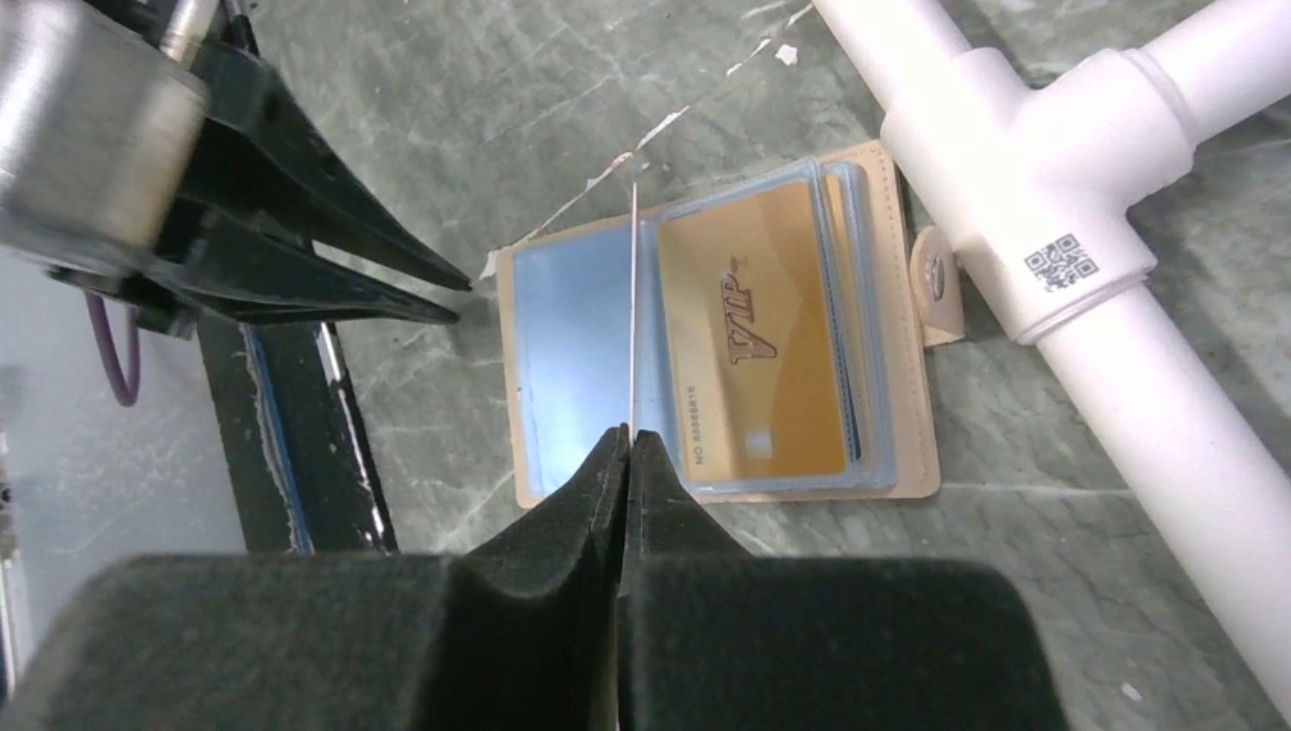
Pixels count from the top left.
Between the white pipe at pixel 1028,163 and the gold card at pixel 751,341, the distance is 8.6 centimeters.
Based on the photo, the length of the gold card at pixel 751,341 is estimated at 8.5 centimeters.
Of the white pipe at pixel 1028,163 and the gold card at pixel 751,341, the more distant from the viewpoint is the gold card.
